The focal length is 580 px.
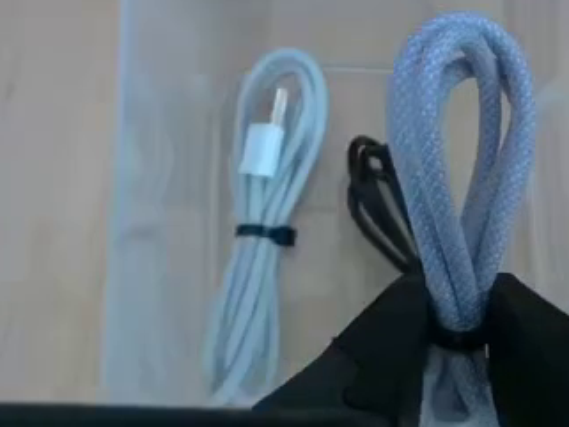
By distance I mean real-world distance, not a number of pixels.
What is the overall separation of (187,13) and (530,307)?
0.185m

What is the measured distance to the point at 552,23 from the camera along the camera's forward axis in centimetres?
22.9

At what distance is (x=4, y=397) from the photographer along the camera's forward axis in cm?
19.8

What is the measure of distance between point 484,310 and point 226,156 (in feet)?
0.453

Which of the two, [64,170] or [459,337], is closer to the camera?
[459,337]

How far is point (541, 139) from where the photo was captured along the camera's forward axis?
8.55 inches

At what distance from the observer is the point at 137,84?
0.723ft

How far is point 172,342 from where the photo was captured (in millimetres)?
201

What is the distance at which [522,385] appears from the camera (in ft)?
0.243

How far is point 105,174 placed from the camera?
21.3 centimetres

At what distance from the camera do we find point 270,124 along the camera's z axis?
7.50 inches

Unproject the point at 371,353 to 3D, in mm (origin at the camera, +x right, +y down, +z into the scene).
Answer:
(11, 17, 71)

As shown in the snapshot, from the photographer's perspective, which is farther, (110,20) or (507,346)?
(110,20)

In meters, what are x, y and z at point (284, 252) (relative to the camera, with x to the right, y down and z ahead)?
(0.001, 0.014, 0.206)

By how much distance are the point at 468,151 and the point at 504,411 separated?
0.484ft

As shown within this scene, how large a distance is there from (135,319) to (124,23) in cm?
10.7

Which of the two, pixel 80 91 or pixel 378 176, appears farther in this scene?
pixel 80 91
